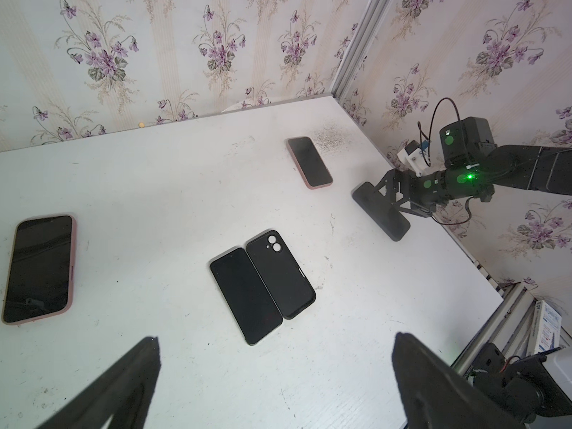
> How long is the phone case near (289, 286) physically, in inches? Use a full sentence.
Taking its longest dimension, the phone case near (289, 286) measures about 6.0 in.
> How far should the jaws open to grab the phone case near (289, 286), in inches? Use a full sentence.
The phone case near (289, 286) is approximately 2.9 in in width.
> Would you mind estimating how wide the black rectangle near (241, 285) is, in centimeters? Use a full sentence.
The real-world width of the black rectangle near (241, 285) is close to 6.8 cm.
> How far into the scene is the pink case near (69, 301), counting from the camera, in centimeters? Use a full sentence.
In this image, the depth of the pink case near (69, 301) is roughly 34.9 cm.
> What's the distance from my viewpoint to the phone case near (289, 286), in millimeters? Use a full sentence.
The estimated depth of the phone case near (289, 286) from the camera is 444 mm.
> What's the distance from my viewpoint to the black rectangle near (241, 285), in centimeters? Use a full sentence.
The black rectangle near (241, 285) is at a depth of 42.3 cm.
